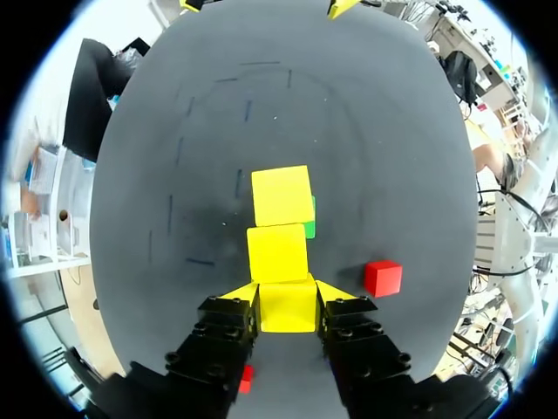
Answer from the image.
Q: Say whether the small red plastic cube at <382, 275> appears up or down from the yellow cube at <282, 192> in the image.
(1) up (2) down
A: 2
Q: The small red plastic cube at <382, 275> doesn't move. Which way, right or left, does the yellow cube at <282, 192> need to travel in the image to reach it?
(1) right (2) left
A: 1
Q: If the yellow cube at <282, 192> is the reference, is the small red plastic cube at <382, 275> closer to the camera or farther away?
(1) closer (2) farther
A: 2
